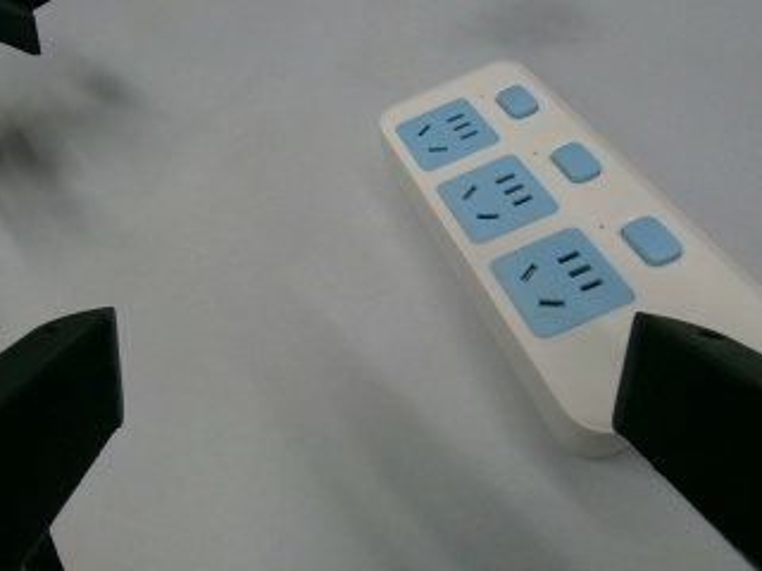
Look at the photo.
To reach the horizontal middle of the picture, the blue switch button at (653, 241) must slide left.
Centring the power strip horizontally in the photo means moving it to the left.
